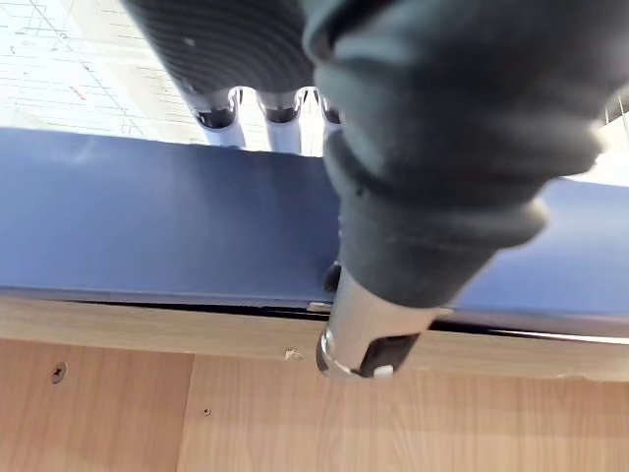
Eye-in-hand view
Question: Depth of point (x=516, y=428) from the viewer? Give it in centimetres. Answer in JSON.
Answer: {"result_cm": 42.1}

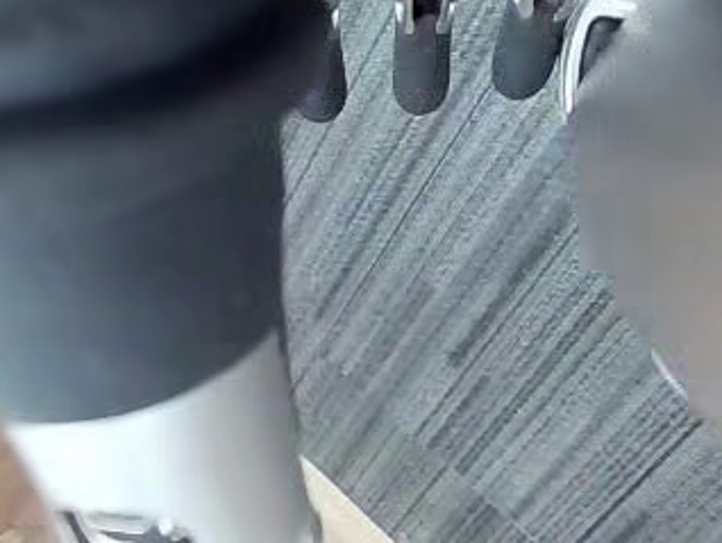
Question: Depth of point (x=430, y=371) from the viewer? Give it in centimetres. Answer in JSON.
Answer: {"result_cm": 68.6}

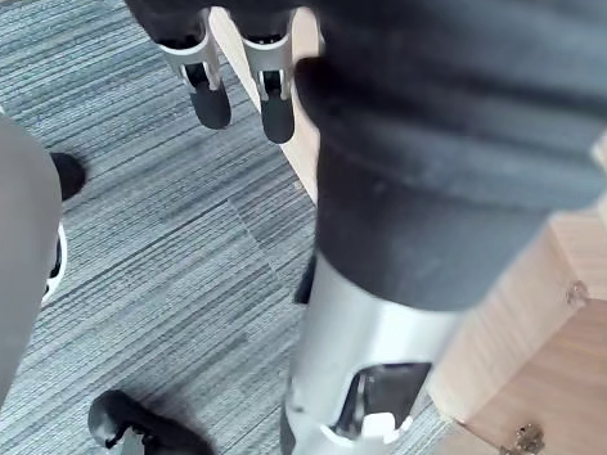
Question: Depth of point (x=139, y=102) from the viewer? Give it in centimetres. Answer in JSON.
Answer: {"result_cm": 55.7}

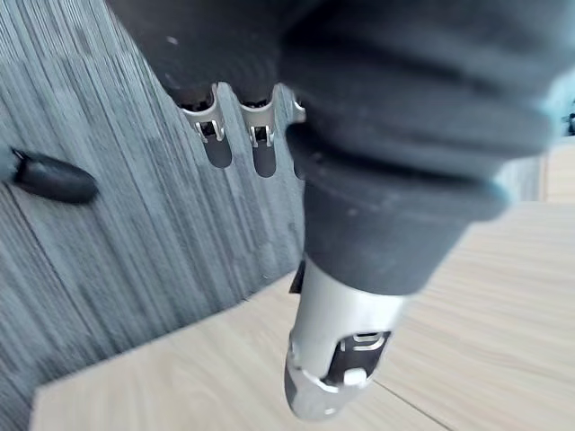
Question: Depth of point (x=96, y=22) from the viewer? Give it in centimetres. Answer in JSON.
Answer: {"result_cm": 47.7}

